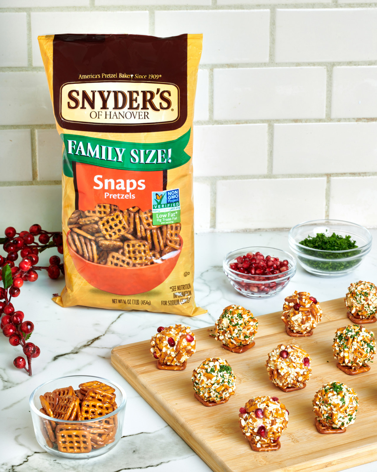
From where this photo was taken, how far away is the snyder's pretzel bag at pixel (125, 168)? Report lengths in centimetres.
approx. 93.3 centimetres
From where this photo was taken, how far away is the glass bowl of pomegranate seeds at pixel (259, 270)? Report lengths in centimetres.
approx. 98.2 centimetres
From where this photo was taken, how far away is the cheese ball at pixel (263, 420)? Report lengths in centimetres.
approx. 70.8 centimetres
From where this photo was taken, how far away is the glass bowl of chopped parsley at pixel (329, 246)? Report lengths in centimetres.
approx. 105.2 centimetres
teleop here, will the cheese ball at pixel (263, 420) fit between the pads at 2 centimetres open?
no
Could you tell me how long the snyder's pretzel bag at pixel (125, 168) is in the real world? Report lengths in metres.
approx. 0.328 metres
